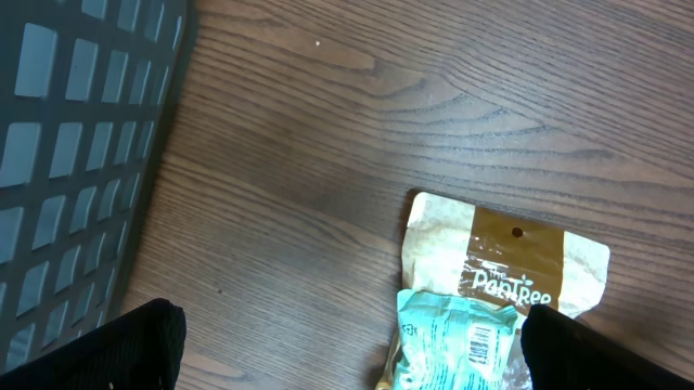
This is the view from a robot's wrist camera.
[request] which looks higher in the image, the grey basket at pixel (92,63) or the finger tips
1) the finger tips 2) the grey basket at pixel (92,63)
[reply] 2
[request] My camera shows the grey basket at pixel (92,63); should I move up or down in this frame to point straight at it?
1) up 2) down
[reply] 1
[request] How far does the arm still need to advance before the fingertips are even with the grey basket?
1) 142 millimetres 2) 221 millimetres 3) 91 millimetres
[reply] 3
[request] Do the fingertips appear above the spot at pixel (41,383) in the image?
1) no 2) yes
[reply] 2
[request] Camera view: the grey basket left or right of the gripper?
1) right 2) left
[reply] 2
